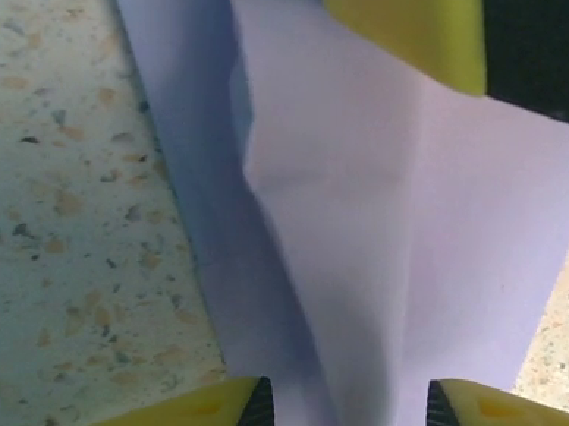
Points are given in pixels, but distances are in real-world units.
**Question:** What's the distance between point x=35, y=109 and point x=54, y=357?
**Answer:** 40 mm

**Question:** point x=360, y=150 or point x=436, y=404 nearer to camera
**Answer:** point x=436, y=404

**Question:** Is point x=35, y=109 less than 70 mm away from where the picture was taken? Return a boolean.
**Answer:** false

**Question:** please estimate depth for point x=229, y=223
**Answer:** 103 mm

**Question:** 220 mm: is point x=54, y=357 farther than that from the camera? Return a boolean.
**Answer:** false

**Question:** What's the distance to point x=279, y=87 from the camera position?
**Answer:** 102 mm

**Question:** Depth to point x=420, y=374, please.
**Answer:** 120 mm

